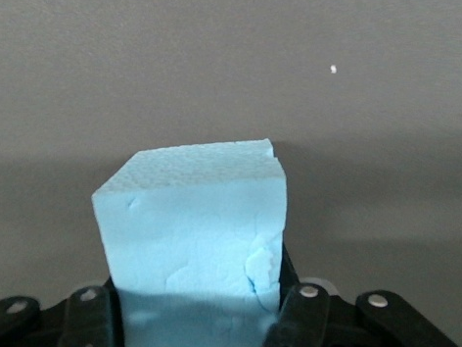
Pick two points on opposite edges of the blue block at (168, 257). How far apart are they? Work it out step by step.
Actual size: about 5.3 cm
Edges: (108, 261), (281, 250)
Size in the image = sqrt((281 - 108)^2 + (261 - 250)^2) = 173 px
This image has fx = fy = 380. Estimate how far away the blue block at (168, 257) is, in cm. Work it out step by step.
Distance = focal length * actual size / size in the image = 380 * 5.3 / 173 = 11.6 cm
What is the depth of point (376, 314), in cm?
10.2
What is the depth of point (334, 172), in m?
0.180
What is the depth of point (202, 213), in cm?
11.4
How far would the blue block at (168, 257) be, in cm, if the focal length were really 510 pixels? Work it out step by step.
Distance = focal length * actual size / size in the image = 510 * 5.3 / 173 = 15.6 cm
